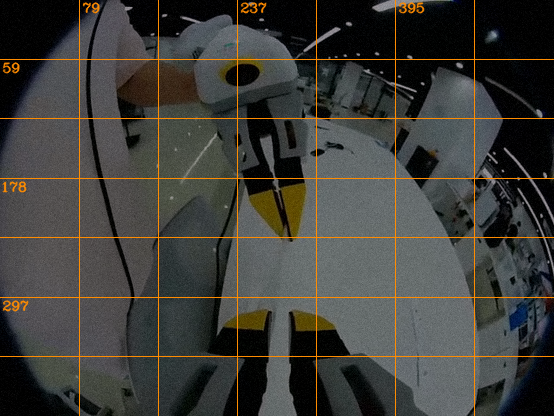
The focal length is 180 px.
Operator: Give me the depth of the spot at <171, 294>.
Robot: approximately 0.28 m
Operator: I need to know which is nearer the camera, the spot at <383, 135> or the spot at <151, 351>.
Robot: the spot at <151, 351>
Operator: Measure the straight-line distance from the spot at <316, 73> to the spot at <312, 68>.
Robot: approximately 0.25 m
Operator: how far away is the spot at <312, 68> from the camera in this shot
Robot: approximately 4.50 m
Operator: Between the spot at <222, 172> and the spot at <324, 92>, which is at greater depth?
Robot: the spot at <324, 92>
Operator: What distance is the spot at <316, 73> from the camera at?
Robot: approximately 4.61 m
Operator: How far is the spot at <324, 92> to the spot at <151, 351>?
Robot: approximately 7.07 m
